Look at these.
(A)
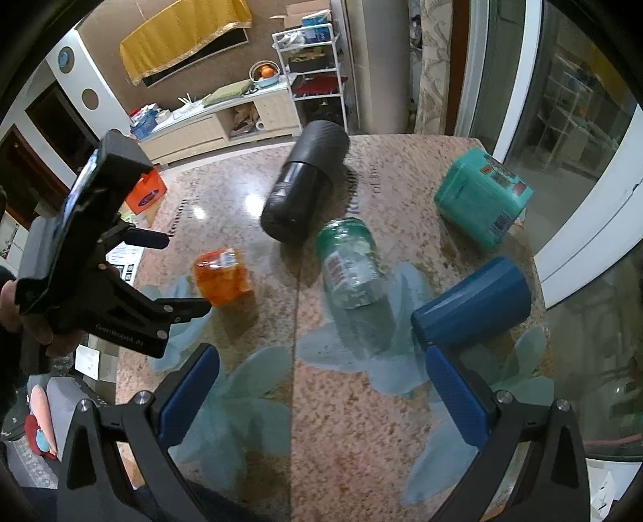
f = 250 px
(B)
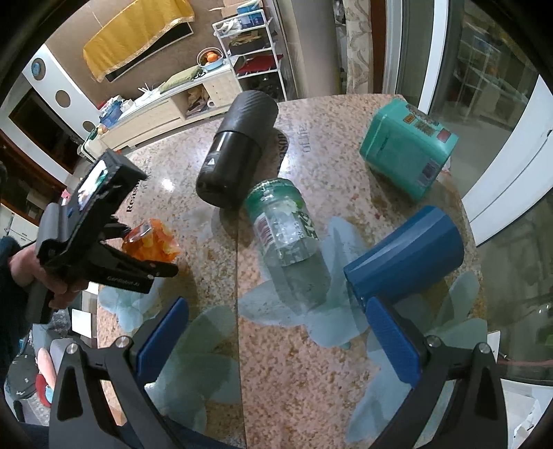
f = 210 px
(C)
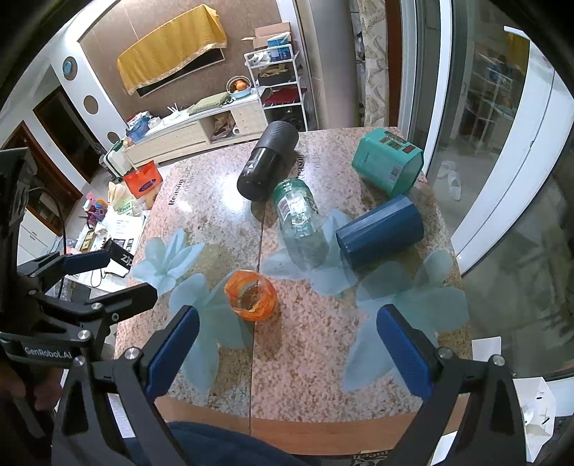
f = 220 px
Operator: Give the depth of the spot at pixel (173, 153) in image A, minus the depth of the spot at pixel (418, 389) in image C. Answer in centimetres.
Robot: 163.8 cm
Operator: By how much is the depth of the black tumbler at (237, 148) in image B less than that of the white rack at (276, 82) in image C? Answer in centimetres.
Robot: 98.4 cm
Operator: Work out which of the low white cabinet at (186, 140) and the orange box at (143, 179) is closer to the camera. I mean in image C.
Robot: the orange box
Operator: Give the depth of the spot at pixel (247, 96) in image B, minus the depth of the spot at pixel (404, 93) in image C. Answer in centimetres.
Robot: -80.9 cm
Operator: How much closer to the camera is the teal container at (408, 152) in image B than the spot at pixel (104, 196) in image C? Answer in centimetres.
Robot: 197.6 cm
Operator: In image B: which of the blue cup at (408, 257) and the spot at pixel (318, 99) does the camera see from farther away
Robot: the spot at pixel (318, 99)
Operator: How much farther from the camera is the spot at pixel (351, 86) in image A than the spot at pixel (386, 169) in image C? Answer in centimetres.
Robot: 91.7 cm
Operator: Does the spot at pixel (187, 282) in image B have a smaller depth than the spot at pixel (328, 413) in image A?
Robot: no
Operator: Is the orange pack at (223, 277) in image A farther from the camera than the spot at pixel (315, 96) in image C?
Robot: no
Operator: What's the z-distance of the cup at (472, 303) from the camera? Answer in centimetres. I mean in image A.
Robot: 19.2 cm
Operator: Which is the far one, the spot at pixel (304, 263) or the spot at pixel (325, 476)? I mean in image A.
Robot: the spot at pixel (304, 263)
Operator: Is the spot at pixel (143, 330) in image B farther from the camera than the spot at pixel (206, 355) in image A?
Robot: no
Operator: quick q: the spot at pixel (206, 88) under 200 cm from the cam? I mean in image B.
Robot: yes
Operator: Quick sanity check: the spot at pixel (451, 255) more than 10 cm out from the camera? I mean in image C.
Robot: yes
